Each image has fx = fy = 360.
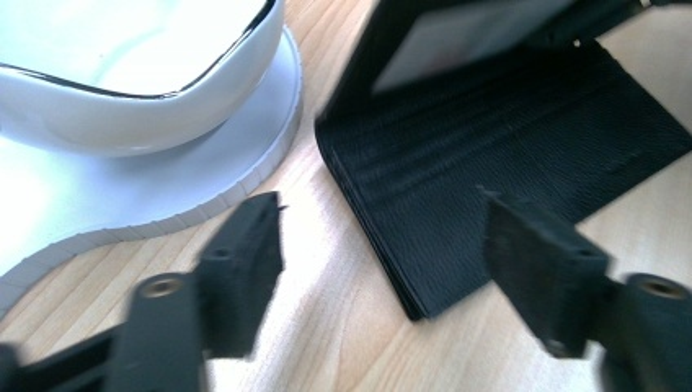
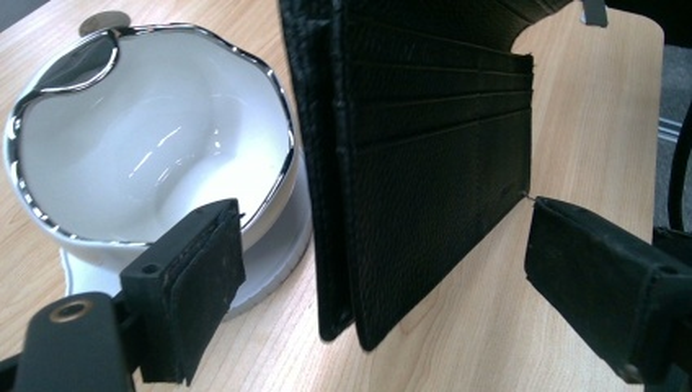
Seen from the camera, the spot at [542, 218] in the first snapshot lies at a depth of 8.3 centimetres.
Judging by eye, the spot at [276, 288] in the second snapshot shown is 22.5 centimetres from the camera.
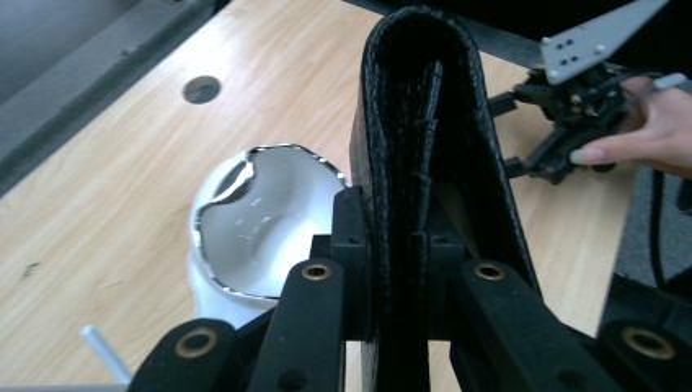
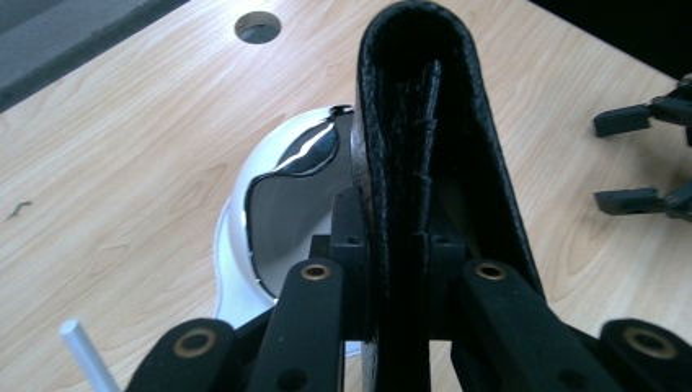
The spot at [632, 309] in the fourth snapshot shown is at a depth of 27.1 centimetres.
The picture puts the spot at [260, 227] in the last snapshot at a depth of 17.8 centimetres.
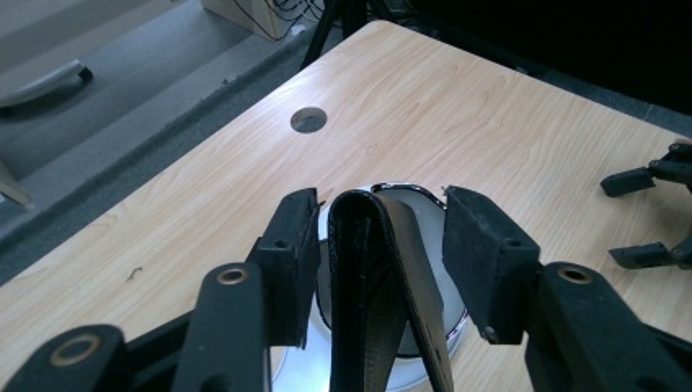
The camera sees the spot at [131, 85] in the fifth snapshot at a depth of 148.0 centimetres.
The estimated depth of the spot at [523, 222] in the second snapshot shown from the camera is 24.6 centimetres.
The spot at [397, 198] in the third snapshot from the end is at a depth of 9.0 centimetres.
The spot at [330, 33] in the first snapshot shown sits 22.7 centimetres from the camera.
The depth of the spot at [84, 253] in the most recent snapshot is 38.4 centimetres.
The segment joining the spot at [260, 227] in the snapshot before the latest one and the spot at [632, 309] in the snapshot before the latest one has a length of 28.9 centimetres.
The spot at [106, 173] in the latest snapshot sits 122.5 centimetres from the camera.
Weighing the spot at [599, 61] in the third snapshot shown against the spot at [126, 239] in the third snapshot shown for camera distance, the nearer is the spot at [599, 61] in the third snapshot shown.
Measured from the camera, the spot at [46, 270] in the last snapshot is 37.6 centimetres away.
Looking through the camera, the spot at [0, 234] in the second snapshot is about 24.5 centimetres away.
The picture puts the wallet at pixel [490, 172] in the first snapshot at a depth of 17.7 centimetres.
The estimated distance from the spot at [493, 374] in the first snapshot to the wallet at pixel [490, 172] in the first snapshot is 9.2 centimetres.
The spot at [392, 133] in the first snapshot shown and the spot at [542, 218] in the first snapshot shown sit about 10.6 centimetres from each other.
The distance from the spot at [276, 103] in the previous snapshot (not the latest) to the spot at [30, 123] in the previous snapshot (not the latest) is 21.9 centimetres.
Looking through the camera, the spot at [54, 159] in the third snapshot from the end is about 41.2 centimetres away.
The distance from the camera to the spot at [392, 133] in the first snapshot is 17.9 centimetres.
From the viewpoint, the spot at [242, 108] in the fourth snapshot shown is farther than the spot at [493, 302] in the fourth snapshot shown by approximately 26.7 centimetres.
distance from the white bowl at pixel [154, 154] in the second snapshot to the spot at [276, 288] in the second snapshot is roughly 12.0 centimetres
